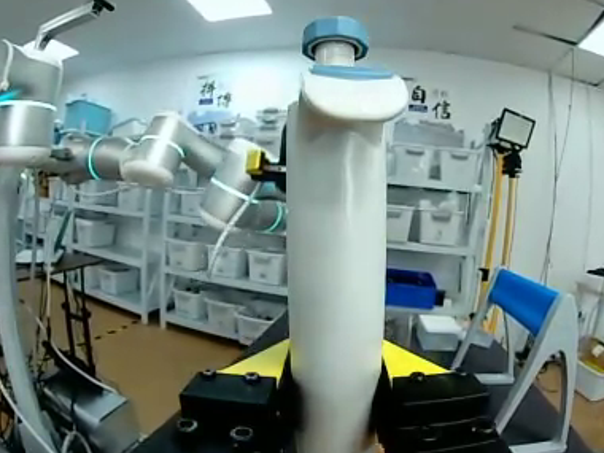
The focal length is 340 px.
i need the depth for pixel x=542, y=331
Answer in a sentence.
The camera is separated from pixel x=542, y=331 by 341 millimetres.
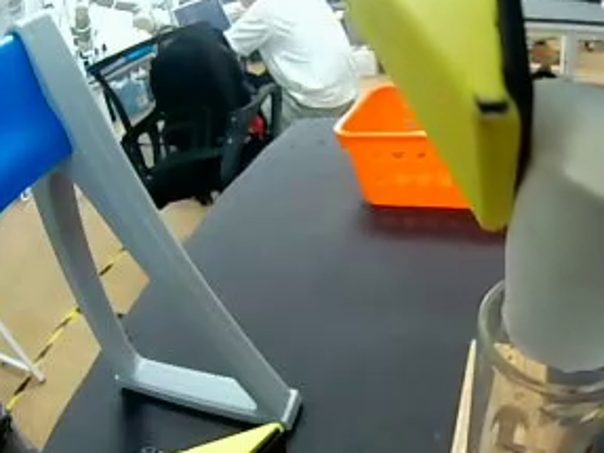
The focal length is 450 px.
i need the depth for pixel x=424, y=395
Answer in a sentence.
The camera is separated from pixel x=424, y=395 by 268 millimetres.
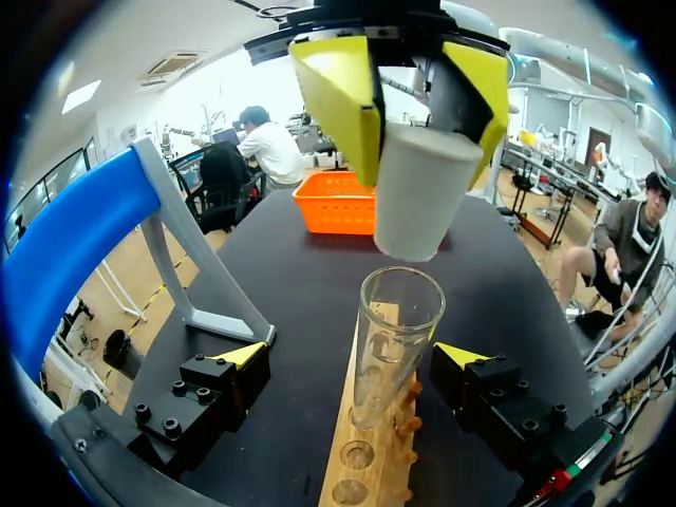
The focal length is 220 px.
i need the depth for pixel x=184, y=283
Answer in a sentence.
The camera is separated from pixel x=184, y=283 by 1477 millimetres.
